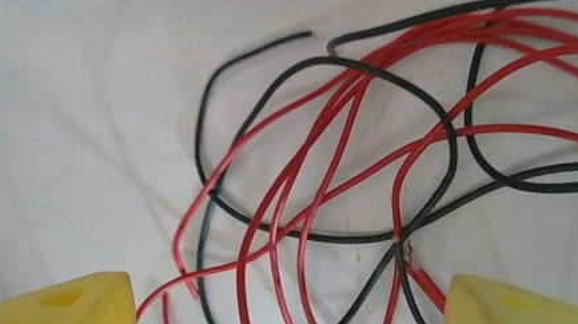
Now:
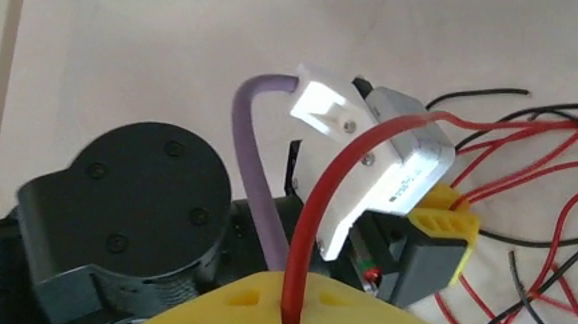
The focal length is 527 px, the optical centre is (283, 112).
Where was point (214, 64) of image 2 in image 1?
out of view
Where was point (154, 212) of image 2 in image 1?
moved
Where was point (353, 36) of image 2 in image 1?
[104, 18]
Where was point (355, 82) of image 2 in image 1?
moved
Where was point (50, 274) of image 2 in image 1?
moved
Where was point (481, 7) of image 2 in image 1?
out of view
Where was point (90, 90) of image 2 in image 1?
out of view
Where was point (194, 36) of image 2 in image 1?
out of view
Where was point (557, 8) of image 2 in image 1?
out of view
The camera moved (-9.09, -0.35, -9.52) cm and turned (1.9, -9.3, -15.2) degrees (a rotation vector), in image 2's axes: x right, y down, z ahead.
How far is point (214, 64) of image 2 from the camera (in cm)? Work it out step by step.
In image 1: out of view, so can't triangulate
Depth by eye ≈ 49.3 cm
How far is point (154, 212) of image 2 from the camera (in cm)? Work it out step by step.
In image 1: it moved, so can't triangulate
Depth by eye ≈ 17.2 cm
